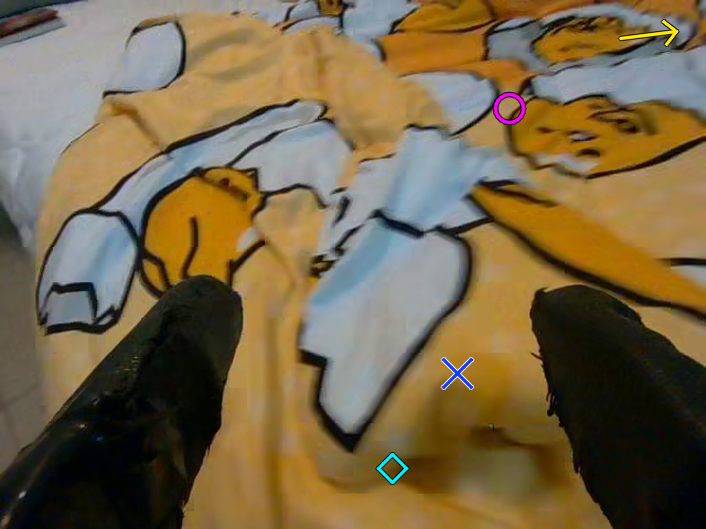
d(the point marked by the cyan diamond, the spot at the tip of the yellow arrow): 51cm
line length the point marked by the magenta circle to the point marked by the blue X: 28cm
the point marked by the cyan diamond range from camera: 17cm
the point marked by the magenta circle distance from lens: 36cm
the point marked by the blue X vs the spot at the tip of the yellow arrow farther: the spot at the tip of the yellow arrow
